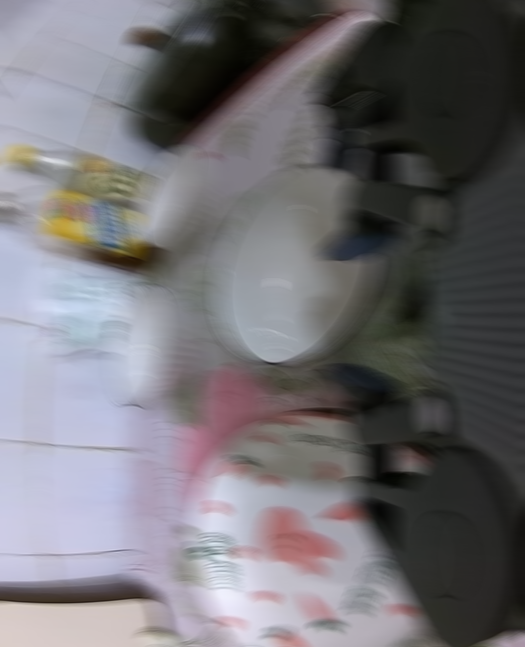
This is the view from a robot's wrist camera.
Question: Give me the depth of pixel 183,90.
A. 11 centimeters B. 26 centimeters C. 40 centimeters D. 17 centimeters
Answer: C. 40 centimeters

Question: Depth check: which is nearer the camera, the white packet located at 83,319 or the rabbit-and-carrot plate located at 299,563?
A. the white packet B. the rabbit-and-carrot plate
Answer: B. the rabbit-and-carrot plate

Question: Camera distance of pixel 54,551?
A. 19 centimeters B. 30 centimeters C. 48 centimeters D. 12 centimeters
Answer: B. 30 centimeters

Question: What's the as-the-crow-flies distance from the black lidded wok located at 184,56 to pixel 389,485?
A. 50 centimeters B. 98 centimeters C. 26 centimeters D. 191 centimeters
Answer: A. 50 centimeters

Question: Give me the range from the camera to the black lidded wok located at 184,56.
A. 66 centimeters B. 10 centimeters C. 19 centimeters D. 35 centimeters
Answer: D. 35 centimeters

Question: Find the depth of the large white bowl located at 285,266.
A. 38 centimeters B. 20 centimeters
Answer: B. 20 centimeters

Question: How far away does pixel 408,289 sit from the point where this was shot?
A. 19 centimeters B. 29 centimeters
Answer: A. 19 centimeters

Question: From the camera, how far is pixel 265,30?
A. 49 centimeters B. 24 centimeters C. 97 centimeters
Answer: A. 49 centimeters

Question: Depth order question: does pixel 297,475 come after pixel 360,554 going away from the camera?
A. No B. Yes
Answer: B. Yes

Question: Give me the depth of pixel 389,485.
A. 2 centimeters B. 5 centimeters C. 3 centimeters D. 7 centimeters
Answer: D. 7 centimeters

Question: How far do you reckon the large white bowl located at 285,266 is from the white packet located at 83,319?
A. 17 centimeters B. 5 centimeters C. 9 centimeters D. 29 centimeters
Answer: D. 29 centimeters

